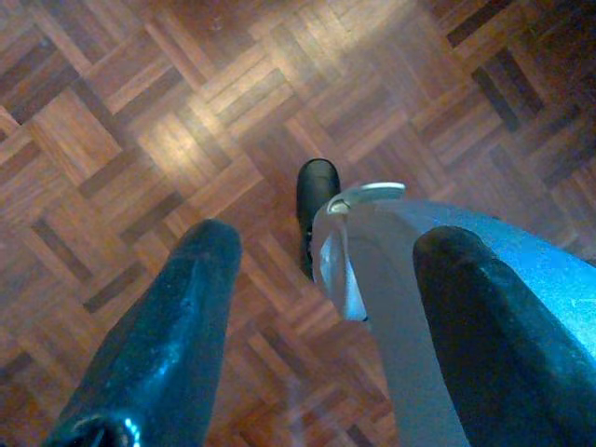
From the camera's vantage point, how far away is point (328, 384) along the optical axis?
27.10 inches

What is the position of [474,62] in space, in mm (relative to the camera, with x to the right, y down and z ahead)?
(293, -270, 631)

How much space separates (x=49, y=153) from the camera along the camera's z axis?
0.619 m

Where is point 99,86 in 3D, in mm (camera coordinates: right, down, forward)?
(-328, -223, 609)

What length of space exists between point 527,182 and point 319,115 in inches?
15.15

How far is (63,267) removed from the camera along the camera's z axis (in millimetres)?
644

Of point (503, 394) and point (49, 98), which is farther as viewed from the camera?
point (49, 98)

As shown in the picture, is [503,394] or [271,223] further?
[271,223]

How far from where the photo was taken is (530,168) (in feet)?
2.152

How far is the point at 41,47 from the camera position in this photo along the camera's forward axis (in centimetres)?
59.9

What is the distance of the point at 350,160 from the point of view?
2.102 ft

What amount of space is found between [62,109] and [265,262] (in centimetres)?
41.7

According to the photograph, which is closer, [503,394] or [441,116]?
[503,394]

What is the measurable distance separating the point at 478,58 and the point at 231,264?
0.689 m

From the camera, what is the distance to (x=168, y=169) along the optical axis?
631 mm

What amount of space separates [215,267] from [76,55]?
686 millimetres

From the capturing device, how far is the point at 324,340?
679mm

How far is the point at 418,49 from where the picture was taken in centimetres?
62.5

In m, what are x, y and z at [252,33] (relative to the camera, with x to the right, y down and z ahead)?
(-0.078, -0.308, 0.611)

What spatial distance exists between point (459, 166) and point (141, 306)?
0.670 m

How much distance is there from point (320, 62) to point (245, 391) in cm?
59.1
